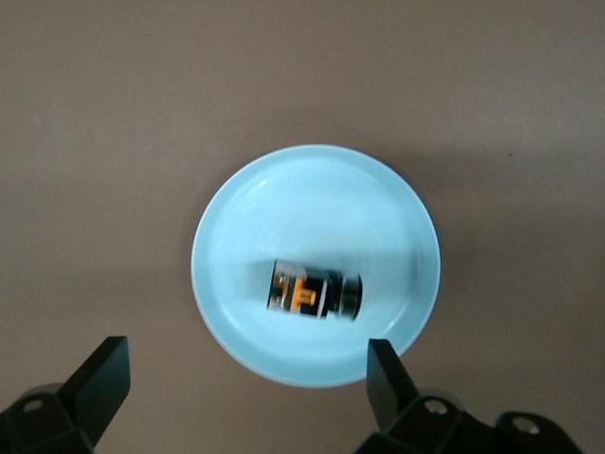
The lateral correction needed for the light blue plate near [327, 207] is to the right.
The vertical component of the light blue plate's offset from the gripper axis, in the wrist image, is 4.9 cm up.
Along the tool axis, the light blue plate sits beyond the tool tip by 15.5 cm.
